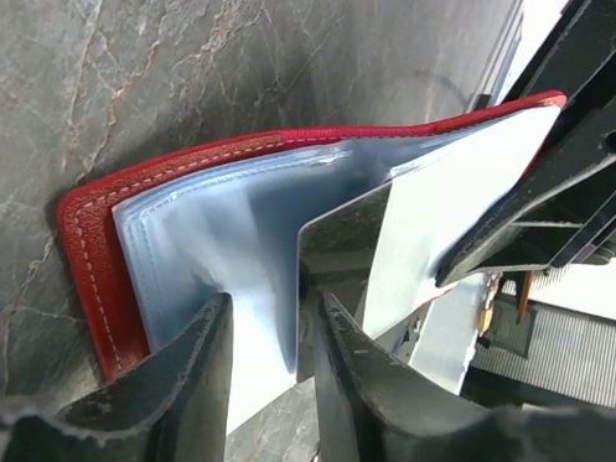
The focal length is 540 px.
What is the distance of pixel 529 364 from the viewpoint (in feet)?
13.684

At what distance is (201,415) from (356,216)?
7.4cm

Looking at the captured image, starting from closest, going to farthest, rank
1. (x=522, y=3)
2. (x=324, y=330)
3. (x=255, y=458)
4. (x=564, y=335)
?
(x=324, y=330), (x=255, y=458), (x=522, y=3), (x=564, y=335)

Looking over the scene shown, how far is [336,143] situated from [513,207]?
81 millimetres

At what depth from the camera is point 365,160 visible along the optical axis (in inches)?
5.98

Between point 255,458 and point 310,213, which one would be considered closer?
point 310,213

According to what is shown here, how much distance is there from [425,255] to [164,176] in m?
0.098

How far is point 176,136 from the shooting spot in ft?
0.442

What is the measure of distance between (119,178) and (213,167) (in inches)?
0.96

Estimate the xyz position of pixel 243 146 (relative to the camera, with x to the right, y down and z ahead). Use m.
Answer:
(-0.016, -0.021, 0.135)

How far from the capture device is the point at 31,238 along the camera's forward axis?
0.334 ft

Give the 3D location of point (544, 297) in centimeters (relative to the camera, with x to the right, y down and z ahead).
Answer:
(191.8, 54.5, 445.5)

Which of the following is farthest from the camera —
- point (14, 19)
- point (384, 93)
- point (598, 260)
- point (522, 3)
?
point (522, 3)

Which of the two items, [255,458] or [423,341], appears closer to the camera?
[255,458]

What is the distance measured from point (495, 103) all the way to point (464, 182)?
17.48 inches

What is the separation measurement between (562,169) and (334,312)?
12.2 cm

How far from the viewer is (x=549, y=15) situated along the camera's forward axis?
0.655 meters

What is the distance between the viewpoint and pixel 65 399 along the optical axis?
0.118 meters

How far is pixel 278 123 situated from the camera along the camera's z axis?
180mm

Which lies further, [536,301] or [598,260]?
[536,301]

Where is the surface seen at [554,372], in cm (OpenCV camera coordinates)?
(186.6, 107.4, 415.1)

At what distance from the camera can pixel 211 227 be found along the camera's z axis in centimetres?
13.3

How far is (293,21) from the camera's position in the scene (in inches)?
6.90
